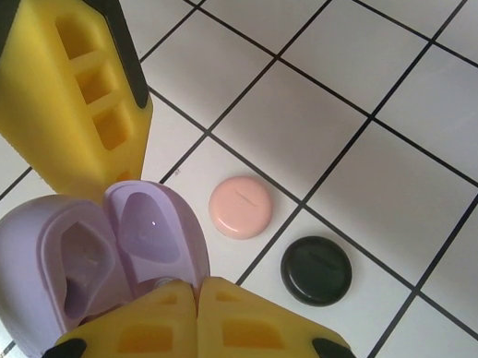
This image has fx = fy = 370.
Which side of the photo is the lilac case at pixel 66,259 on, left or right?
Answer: Left
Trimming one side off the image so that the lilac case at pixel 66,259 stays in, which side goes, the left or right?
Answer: Right
